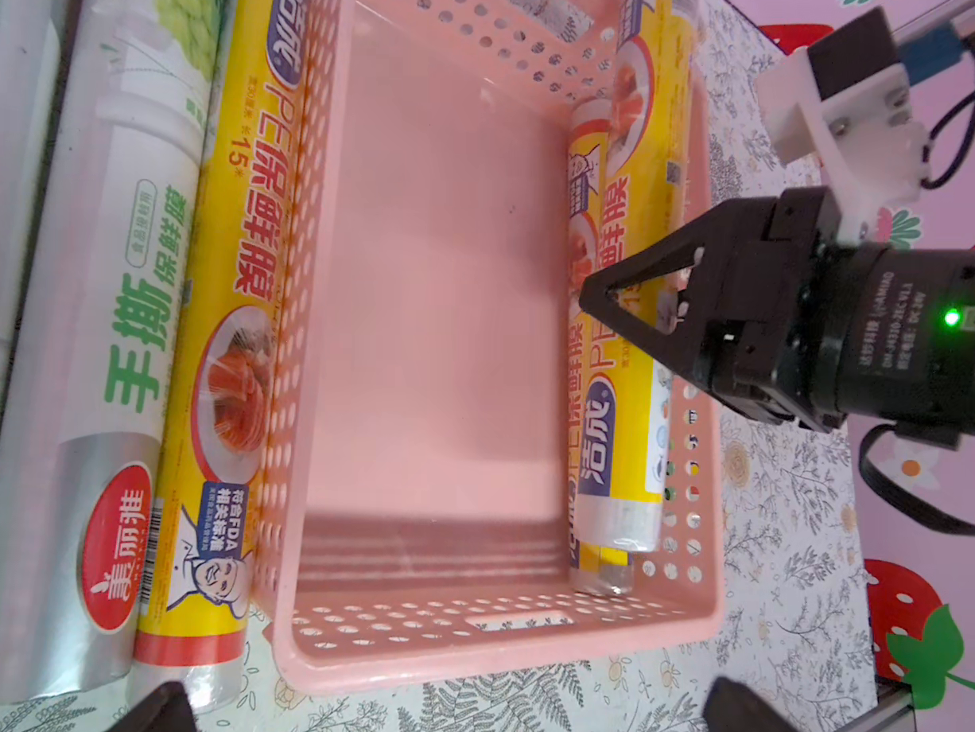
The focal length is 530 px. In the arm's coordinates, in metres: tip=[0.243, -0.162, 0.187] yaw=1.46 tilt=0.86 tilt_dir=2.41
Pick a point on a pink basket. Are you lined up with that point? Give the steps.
Pink basket: pixel (491, 645)
Going straight down, the gripper lands at: (297, 609)
Offset right in the image ≈ 0.079 m
Offset up in the image ≈ -0.020 m
Image right, in the arm's axes = (cos(yaw), sin(yaw)) = (cos(1.46), sin(1.46)) = (0.111, 0.994)
Image up, in the arm's axes = (-sin(yaw), cos(yaw)) = (-0.994, 0.111)
Move = offset right × image right + offset up × image up = 0.079 × (0.111, 0.994) + (-0.020) × (-0.994, 0.111) = (0.029, 0.076) m
Goal = tip + move = (0.243, -0.162) + (0.029, 0.076) = (0.272, -0.086) m
Distance to move = √(0.029² + 0.076²) = 0.081 m
Lined up (within 0.02 m)? 0.081 ≥ 0.02, so no
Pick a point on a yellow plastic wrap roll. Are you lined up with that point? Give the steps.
Yellow plastic wrap roll: pixel (656, 68)
Going straight down, the gripper lands at: (297, 609)
Offset right in the image ≈ 0.163 m
Offset up in the image ≈ 0.241 m
Image right, in the arm's axes = (cos(yaw), sin(yaw)) = (cos(1.46), sin(1.46)) = (0.111, 0.994)
Image up, in the arm's axes = (-sin(yaw), cos(yaw)) = (-0.994, 0.111)
Move = offset right × image right + offset up × image up = 0.163 × (0.111, 0.994) + 0.241 × (-0.994, 0.111) = (-0.221, 0.189) m
Goal = tip + move = (0.243, -0.162) + (-0.221, 0.189) = (0.022, 0.027) m
Distance to move = √((-0.221)² + 0.189²) = 0.291 m
Lined up (within 0.02 m)? 0.291 ≥ 0.02, so no
